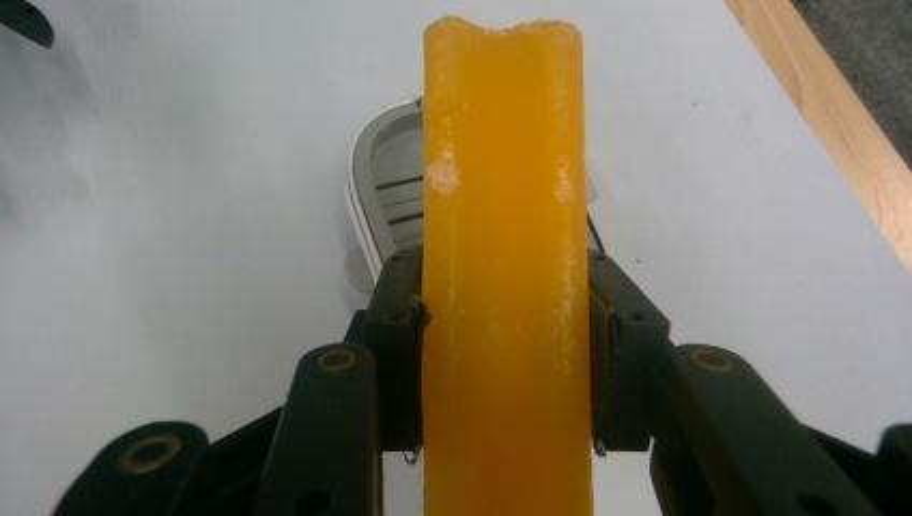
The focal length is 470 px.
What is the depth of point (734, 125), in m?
0.255
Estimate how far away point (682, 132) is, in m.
0.253
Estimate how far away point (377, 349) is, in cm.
7.7
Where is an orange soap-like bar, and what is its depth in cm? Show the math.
Position in the image: (504, 282)
Opposite edges: (424, 266), (586, 266)
Span in pixels = 586 - 424 = 162 px
Real span ~ 2.9 cm
Depth = focal length * real span / span in pixels = 470 * 2.9 / 162 = 8.4 cm
